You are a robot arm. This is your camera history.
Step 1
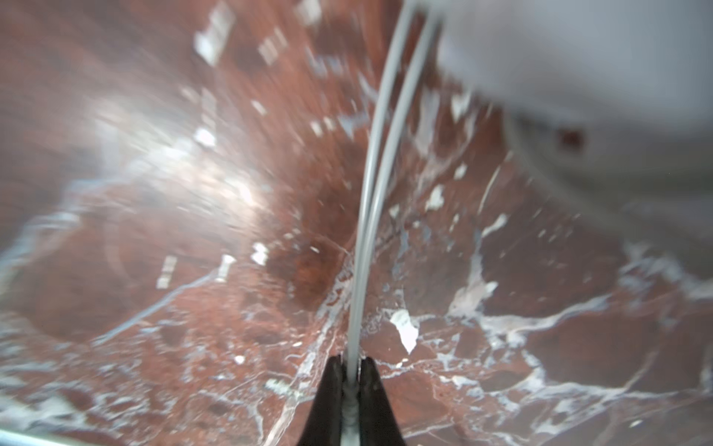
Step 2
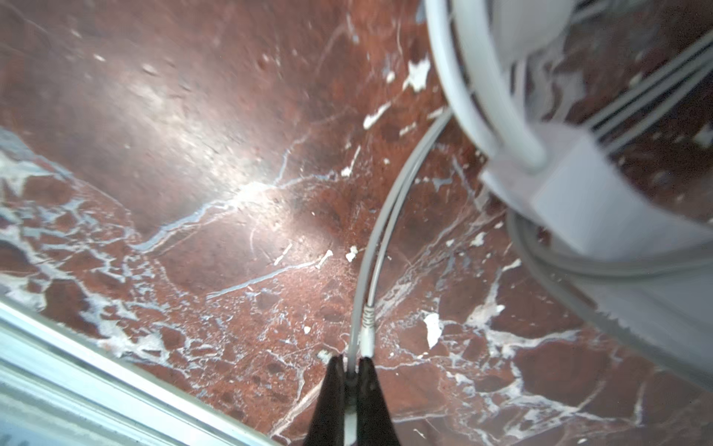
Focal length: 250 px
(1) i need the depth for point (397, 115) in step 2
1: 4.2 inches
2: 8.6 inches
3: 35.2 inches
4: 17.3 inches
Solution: 1
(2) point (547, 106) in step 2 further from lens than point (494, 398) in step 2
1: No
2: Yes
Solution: 1
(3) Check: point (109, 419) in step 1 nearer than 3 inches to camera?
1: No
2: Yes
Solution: 1
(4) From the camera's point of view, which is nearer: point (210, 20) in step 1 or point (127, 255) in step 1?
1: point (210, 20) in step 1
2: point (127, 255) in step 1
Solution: 1
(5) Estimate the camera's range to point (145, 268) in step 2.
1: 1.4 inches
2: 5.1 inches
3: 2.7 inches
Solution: 2
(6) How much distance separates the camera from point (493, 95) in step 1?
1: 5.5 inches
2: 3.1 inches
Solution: 2
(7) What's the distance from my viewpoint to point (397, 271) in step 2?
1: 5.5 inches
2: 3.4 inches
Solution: 1
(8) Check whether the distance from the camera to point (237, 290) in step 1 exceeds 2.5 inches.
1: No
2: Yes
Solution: 2
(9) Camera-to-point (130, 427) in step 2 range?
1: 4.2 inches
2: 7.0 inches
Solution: 2
